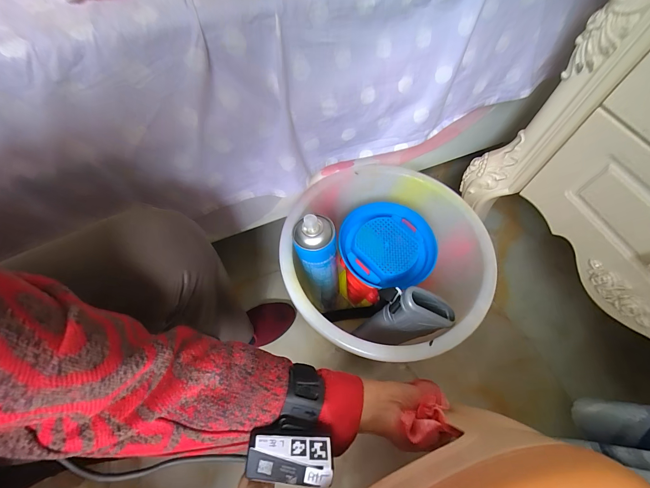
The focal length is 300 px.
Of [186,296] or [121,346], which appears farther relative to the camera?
[186,296]

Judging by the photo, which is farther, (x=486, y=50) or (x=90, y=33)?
(x=486, y=50)

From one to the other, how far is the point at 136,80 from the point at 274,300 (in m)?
0.486

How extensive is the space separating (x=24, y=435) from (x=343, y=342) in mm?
288

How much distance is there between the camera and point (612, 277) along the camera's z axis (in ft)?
1.411

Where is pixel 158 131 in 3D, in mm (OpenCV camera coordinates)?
(-181, -122, 328)

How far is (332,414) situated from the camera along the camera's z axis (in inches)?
11.02

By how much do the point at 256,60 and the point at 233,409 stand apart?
1.111ft

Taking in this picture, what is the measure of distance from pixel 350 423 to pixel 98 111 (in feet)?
1.270

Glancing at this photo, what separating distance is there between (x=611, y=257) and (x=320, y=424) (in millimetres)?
461

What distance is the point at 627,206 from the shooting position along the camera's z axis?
389 millimetres

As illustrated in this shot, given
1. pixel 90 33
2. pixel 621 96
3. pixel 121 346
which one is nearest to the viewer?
pixel 121 346

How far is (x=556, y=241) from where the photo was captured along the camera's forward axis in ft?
2.300

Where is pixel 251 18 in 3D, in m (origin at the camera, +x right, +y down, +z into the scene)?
(-0.072, -0.220, 0.295)

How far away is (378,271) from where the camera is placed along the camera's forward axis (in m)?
0.482

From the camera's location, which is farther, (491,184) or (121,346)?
(491,184)

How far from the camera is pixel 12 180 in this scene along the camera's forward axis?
0.301m

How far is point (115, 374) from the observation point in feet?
0.625

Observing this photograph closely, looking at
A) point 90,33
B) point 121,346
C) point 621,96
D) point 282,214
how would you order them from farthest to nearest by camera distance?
point 282,214 > point 621,96 > point 90,33 > point 121,346

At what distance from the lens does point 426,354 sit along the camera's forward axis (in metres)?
0.379

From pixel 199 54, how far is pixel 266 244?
0.440m

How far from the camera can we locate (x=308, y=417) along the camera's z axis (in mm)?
274

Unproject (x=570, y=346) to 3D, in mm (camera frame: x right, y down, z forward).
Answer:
(529, 220, 650)
